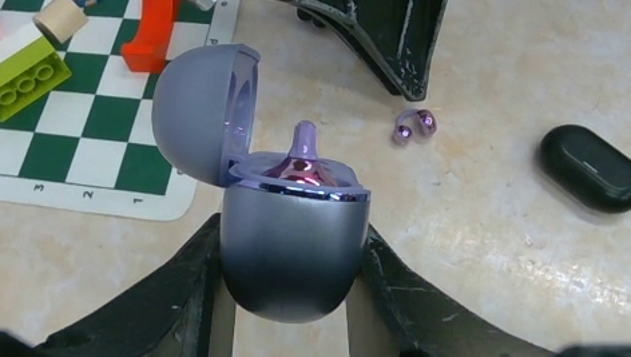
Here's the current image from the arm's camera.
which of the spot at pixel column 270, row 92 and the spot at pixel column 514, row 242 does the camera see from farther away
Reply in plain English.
Between the spot at pixel column 270, row 92 and the spot at pixel column 514, row 242, the one lying at greater depth is the spot at pixel column 270, row 92.
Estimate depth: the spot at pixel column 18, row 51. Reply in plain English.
The distance from the camera to the spot at pixel column 18, row 51 is 16.1 in.
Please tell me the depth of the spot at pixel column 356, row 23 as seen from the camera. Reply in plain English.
The distance between the lens and the spot at pixel column 356, row 23 is 13.3 in.
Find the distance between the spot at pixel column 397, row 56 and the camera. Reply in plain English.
In camera coordinates, the spot at pixel column 397, row 56 has a depth of 14.4 in.
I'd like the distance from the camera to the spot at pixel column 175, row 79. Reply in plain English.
From the viewpoint of this photo, the spot at pixel column 175, row 79 is 3.9 in away.
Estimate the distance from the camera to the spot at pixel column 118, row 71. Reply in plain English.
The range from the camera to the spot at pixel column 118, row 71 is 17.2 in.
